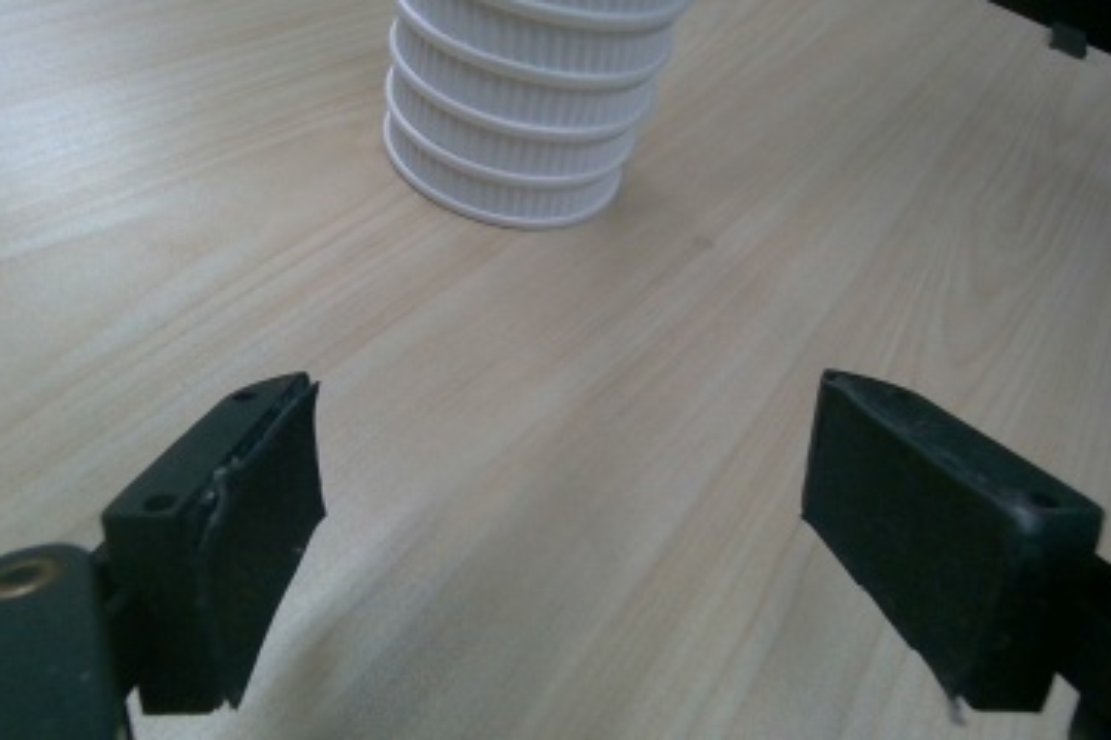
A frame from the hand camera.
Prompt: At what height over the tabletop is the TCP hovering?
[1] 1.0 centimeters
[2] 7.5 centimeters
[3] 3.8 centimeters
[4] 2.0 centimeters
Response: 3

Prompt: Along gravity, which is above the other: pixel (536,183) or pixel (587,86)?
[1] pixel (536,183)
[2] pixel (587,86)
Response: 2

